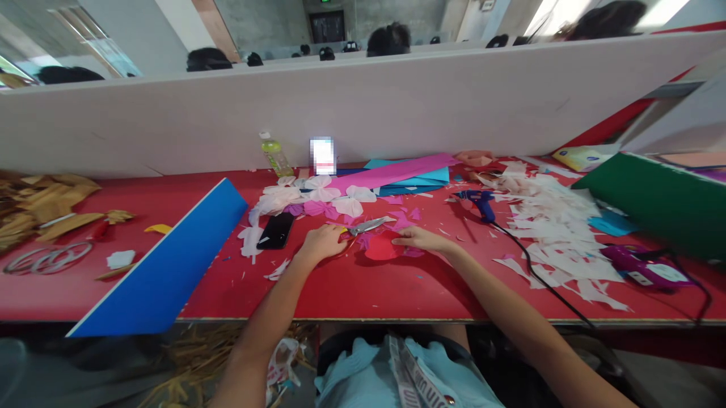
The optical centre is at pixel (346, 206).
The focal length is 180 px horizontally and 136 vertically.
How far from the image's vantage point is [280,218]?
1.693 ft

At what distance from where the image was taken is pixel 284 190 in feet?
1.941

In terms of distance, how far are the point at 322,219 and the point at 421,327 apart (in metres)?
0.423

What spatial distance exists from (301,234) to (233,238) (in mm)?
187

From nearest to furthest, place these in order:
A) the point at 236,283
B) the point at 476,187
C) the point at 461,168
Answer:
the point at 236,283
the point at 476,187
the point at 461,168

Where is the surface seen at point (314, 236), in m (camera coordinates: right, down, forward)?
(-0.066, 0.084, 0.372)

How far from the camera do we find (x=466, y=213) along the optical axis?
0.491 m

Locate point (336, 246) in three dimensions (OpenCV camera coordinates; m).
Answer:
(-0.021, 0.114, 0.379)

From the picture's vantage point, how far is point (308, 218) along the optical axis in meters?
0.512

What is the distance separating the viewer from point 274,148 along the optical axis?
1.910 ft

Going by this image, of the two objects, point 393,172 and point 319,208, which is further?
point 393,172

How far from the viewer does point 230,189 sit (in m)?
0.483

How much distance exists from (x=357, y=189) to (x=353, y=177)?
2.72 inches

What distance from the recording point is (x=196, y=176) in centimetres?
78.5

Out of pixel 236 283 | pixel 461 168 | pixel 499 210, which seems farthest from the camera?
pixel 461 168

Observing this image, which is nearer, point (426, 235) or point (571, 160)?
point (426, 235)

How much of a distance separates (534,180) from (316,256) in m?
0.666

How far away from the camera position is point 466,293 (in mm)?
333

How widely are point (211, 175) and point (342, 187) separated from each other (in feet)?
2.057

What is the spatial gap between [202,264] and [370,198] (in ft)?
1.569

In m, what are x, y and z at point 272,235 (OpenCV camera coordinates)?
(-0.197, 0.103, 0.475)

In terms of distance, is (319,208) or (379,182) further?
(379,182)

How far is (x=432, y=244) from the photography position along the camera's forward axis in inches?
13.21
